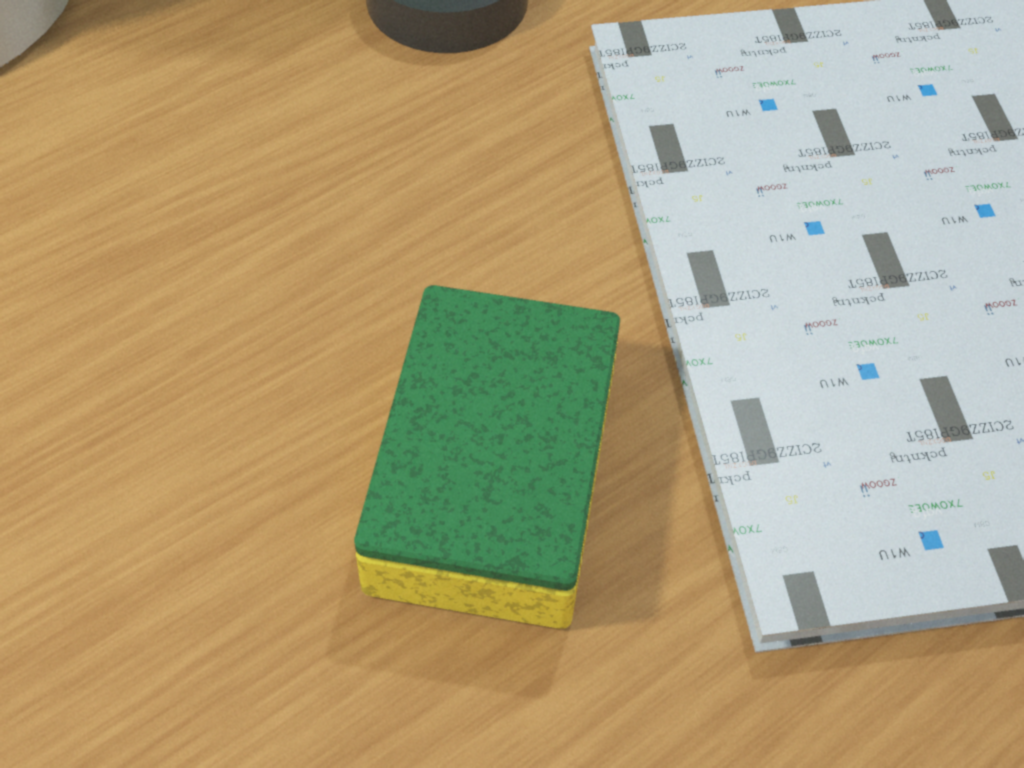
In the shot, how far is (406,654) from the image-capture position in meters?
0.37

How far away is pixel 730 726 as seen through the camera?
356 millimetres

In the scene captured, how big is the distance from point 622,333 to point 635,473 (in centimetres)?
5.2

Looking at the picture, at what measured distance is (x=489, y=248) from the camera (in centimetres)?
45.1

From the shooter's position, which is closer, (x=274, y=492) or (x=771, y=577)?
(x=771, y=577)

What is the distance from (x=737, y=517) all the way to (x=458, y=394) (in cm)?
8.5

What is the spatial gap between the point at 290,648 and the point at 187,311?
0.12 meters

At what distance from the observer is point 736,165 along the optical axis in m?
0.46

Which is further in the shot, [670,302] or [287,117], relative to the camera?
[287,117]

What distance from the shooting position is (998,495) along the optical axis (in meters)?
0.39

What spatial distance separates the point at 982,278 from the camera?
43.3 centimetres

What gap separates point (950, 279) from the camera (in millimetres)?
432

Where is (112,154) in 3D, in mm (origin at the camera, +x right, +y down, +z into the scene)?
(-138, -79, 473)

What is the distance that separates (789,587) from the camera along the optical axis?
368 mm

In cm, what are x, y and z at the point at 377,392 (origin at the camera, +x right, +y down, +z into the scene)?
(-4.1, 0.3, 41.6)

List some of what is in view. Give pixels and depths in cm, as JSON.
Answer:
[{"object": "sponge", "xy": [490, 457], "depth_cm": 36.9}]

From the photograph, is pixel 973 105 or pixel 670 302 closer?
pixel 670 302

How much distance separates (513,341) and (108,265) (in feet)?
0.47
